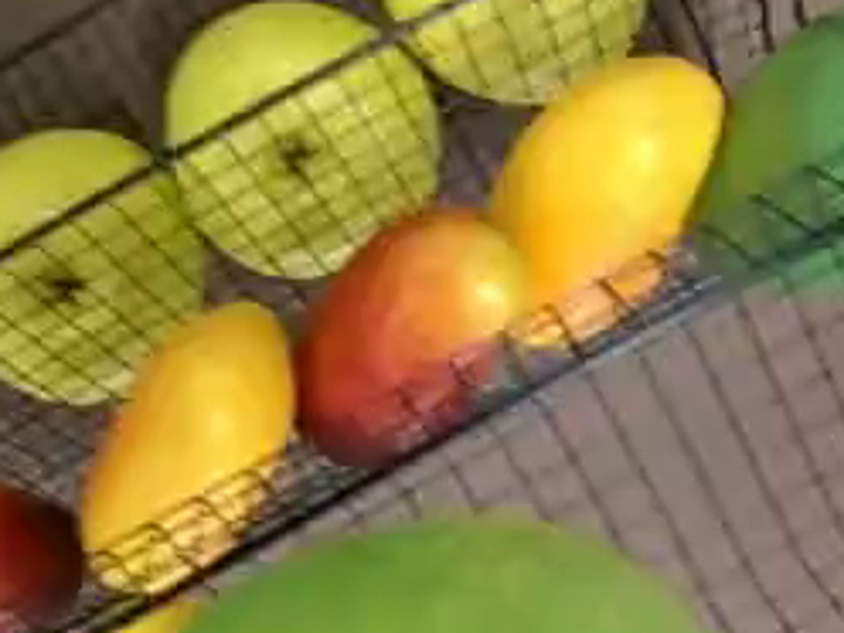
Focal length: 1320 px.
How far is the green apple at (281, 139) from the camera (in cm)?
52.9
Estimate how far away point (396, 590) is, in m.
0.125
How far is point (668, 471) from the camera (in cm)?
72.0
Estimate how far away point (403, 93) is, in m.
0.529
